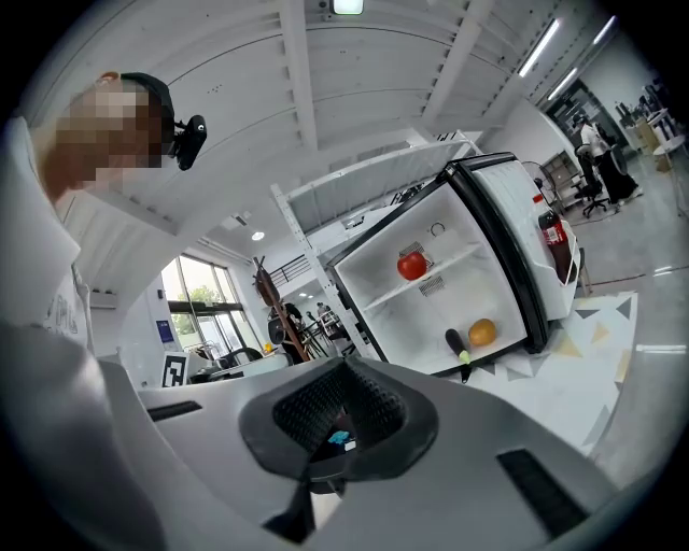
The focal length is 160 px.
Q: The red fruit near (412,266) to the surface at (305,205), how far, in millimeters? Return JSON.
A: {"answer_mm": 960}
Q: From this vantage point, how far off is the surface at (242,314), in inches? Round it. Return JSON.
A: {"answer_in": 211}
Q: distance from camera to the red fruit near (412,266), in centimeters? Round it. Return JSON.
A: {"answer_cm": 40}
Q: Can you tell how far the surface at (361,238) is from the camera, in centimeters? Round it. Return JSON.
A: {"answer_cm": 43}
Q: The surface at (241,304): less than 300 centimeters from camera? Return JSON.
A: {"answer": false}
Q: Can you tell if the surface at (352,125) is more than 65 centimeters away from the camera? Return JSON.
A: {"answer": true}
